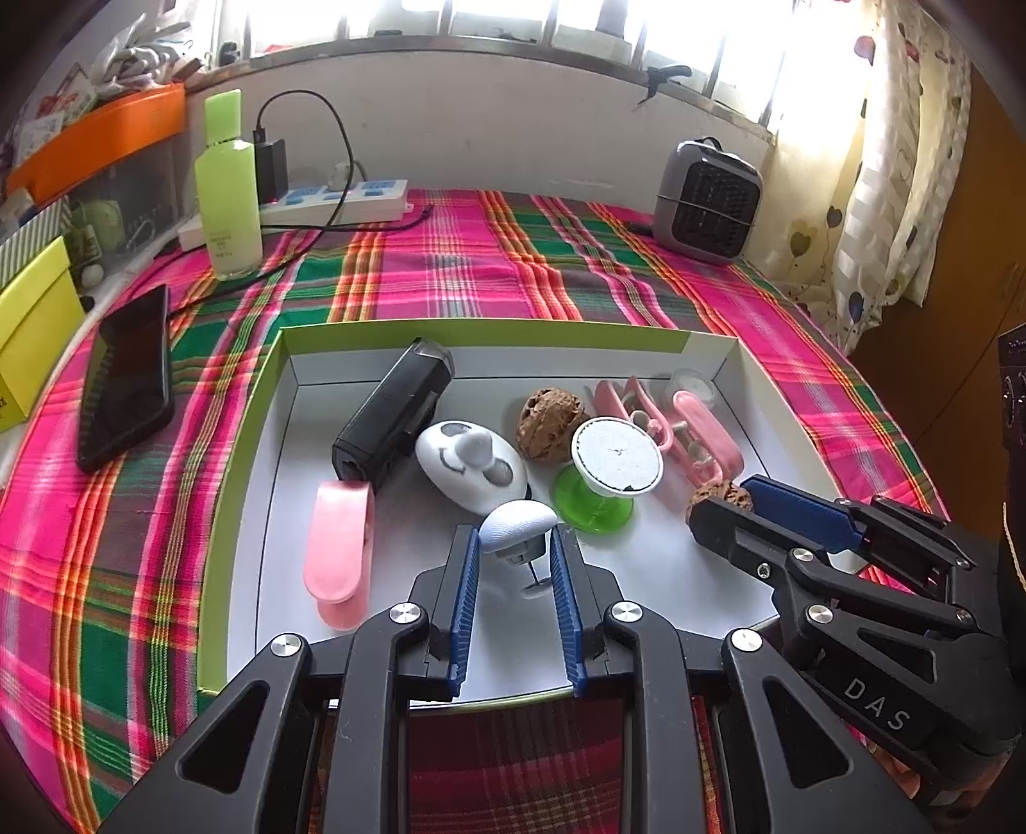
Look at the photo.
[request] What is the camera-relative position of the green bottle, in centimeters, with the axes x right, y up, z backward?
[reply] (-20.4, 17.9, -18.6)
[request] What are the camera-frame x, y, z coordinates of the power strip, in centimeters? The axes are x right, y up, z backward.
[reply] (-16.9, 22.4, -29.9)
